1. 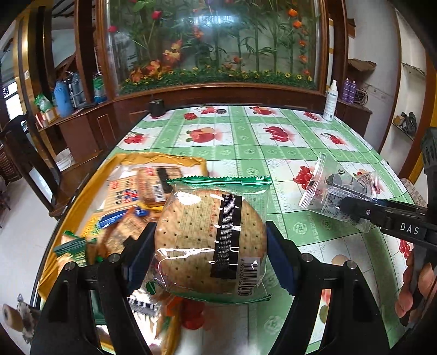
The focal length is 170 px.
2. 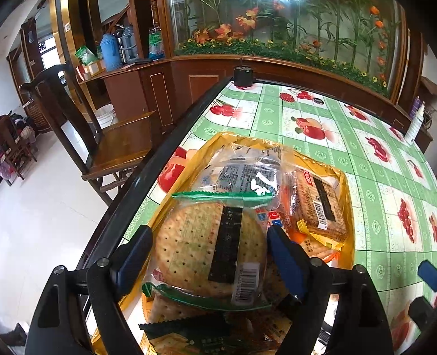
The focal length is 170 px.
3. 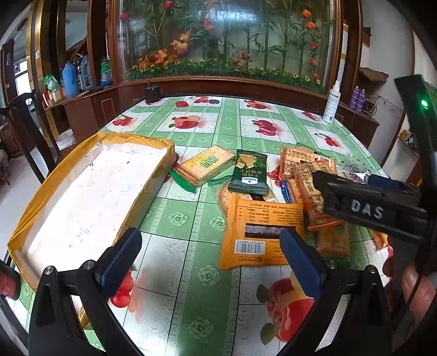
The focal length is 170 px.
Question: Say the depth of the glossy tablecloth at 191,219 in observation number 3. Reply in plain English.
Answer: The glossy tablecloth at 191,219 in observation number 3 is at a depth of 0.204 m.

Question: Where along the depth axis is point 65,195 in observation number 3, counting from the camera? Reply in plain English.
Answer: Looking through the camera, point 65,195 in observation number 3 is about 0.213 m away.

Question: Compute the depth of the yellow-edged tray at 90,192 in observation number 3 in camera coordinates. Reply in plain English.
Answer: The yellow-edged tray at 90,192 in observation number 3 appears at a camera distance of 0.225 m.

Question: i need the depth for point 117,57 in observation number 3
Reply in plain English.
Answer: In camera coordinates, point 117,57 in observation number 3 has a depth of 0.953 m.

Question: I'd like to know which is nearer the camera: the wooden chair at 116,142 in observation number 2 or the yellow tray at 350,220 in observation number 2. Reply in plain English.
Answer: Comparing the wooden chair at 116,142 in observation number 2 and the yellow tray at 350,220 in observation number 2, the smaller distance from the camera belongs to the yellow tray.

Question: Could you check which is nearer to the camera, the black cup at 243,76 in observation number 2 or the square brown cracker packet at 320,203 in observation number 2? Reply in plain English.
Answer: Depth-wise, of the black cup at 243,76 in observation number 2 and the square brown cracker packet at 320,203 in observation number 2, the nearer is the square brown cracker packet.

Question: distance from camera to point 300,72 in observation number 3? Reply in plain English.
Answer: Point 300,72 in observation number 3 has a depth from the camera of 1.012 m.

